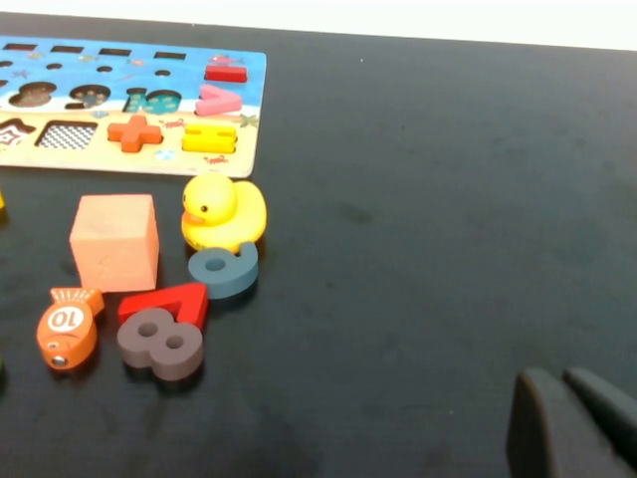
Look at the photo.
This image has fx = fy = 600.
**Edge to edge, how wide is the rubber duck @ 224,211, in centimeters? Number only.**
4.6

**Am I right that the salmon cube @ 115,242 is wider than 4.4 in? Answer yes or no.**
no

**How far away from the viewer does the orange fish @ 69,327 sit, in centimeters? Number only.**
27.4

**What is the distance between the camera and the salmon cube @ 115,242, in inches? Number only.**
11.4

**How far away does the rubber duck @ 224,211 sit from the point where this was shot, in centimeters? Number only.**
31.8

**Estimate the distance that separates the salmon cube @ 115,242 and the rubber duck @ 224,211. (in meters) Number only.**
0.058

